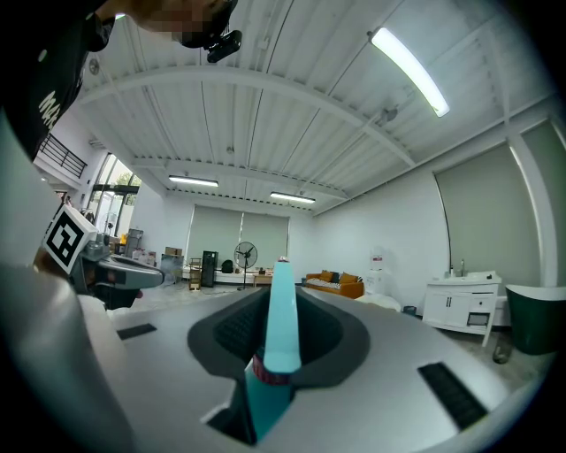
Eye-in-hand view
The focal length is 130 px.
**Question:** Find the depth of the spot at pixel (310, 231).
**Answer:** 500.8cm

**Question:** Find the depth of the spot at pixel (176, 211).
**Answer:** 373.0cm

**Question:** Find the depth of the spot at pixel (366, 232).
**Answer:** 287.4cm

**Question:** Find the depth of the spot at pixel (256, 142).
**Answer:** 196.9cm

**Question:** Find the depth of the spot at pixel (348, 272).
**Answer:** 321.4cm

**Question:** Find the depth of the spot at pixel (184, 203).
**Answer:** 386.6cm

